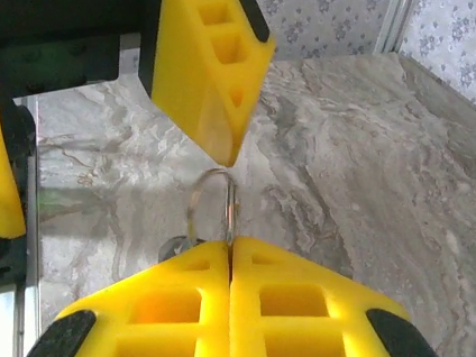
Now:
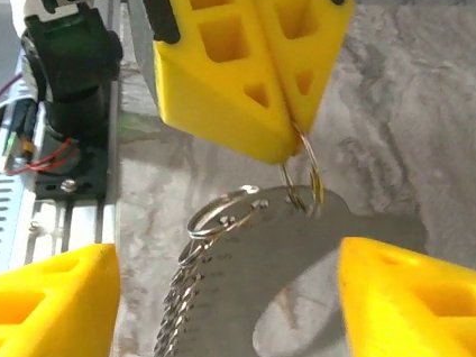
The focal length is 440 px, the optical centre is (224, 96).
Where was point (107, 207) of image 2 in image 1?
[27, 289]
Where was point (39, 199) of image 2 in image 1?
out of view
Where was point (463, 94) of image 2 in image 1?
[369, 132]
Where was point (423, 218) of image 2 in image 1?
[348, 251]
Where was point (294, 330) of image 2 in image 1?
out of view
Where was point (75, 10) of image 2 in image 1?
out of view
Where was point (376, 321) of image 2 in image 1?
on the gripper
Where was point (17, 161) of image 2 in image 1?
out of view
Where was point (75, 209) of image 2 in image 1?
out of view
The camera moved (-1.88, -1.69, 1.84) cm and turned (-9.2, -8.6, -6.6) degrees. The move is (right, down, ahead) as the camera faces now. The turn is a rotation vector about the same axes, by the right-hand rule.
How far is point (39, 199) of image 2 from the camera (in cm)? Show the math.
Match in image 1: out of view, so can't triangulate
Estimated depth: about 43.1 cm
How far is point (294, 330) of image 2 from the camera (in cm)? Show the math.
Match in image 1: out of view, so can't triangulate
Estimated depth: about 36.8 cm
